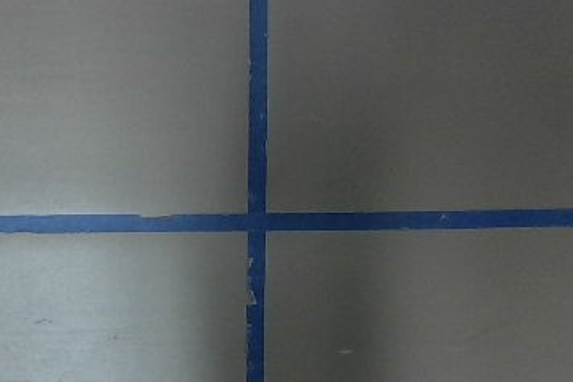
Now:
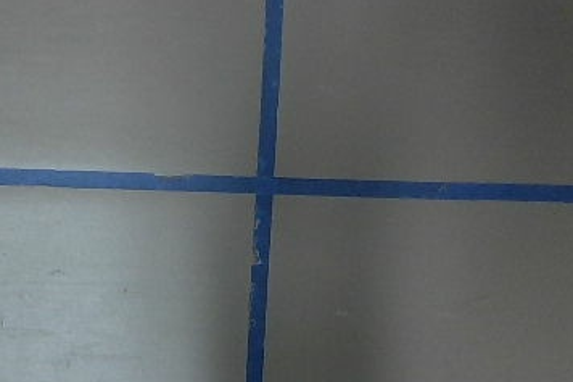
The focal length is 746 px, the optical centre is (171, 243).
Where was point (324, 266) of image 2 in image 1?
[322, 304]
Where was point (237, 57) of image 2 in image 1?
[221, 90]
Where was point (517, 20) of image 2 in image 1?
[515, 38]
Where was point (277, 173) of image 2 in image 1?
[269, 208]
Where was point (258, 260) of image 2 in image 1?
[253, 300]
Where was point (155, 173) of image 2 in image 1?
[141, 214]
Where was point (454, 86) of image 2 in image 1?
[451, 110]
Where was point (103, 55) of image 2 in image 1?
[81, 94]
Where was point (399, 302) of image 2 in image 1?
[403, 337]
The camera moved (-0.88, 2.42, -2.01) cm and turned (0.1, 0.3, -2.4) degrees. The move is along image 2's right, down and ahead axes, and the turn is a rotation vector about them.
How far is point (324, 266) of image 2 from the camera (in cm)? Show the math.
In image 1: (322, 304)
Lens distortion: small
Corrected for the turn = (322, 304) rotated by (-0.1, -0.3, 2.4) degrees = (315, 311)
Disparity in y = 311 − 266 = 45 px
Pixels from centre = 311 − 243 = 68 px
Depth = (focal length × move down − pixels from centre × move ahead) ÷ disparity = (746 × 2.42 − 68 × (-2.01)) ÷ 45 = (1805.32 − (-136.68)) ÷ 45 = 1942 ÷ 45 = 43.2 cm
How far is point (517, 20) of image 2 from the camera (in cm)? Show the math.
In image 1: (515, 38)
Lens distortion: small
Corrected for the turn = (515, 38) rotated by (-0.1, -0.3, 2.4) degrees = (518, 54)
Disparity in y = 54 − 20 = 34 px
Pixels from centre = 54 − 243 = -189 px
Depth = (focal length × move down − pixels from centre × move ahead) ÷ disparity = (746 × 2.42 − (-189) × (-2.01)) ÷ 34 = (1805.32 − 379.89) ÷ 34 = 1425.43 ÷ 34 = 41.9 cm
